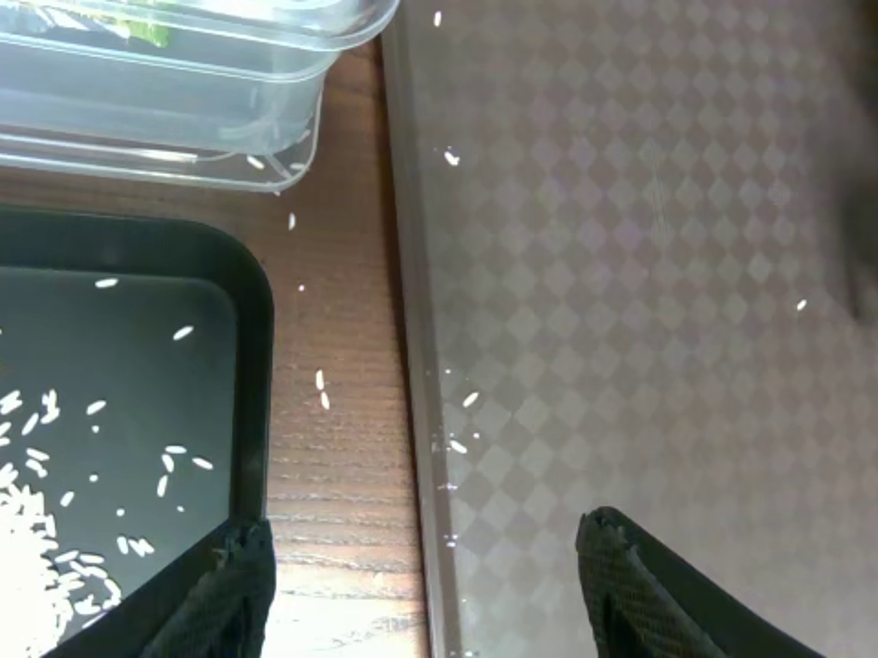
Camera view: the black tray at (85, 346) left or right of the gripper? Left
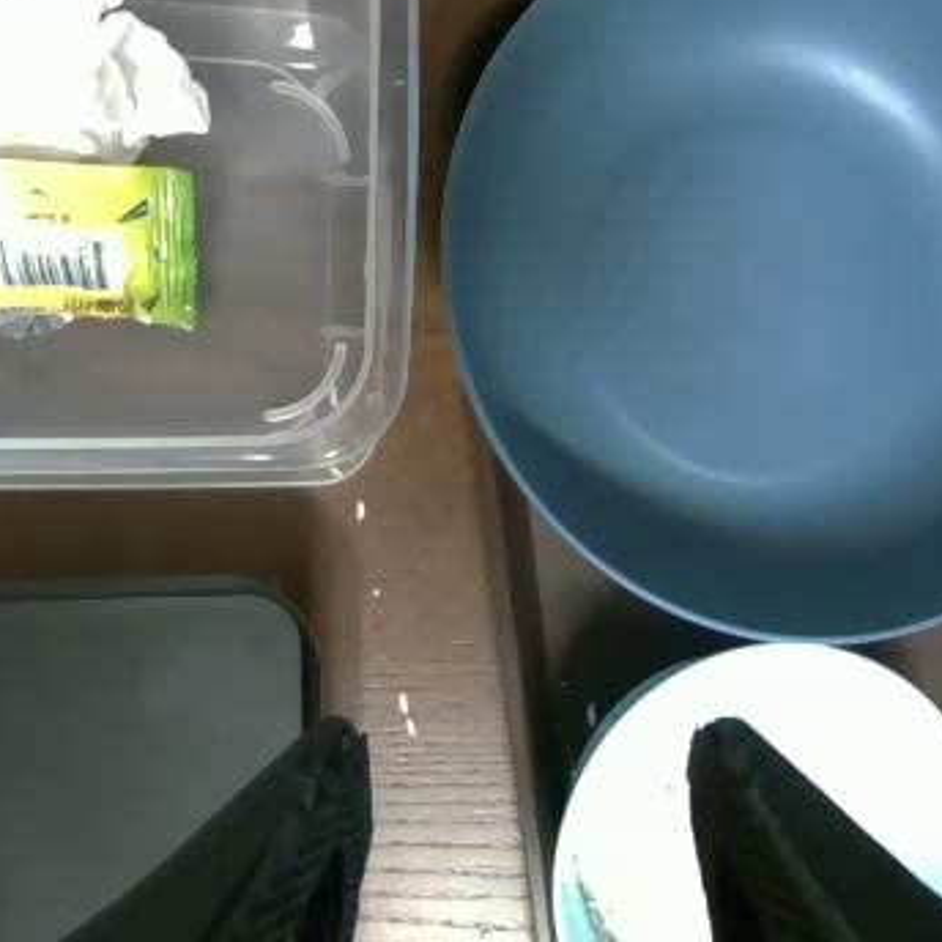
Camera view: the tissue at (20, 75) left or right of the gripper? Left
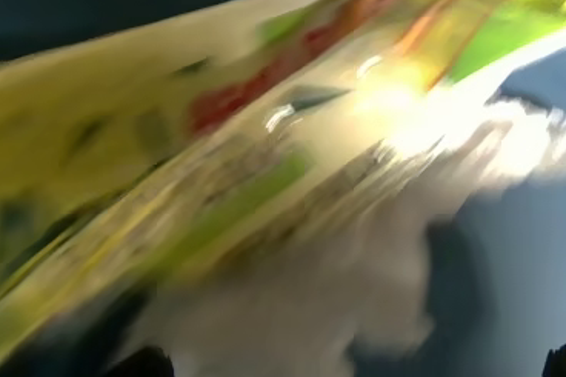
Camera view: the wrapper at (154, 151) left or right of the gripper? Left
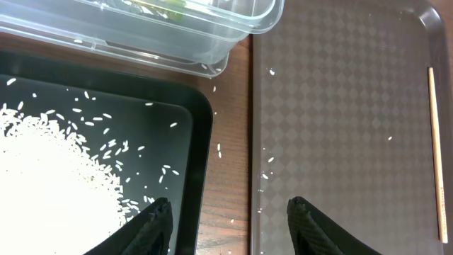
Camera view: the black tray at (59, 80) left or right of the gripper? Left
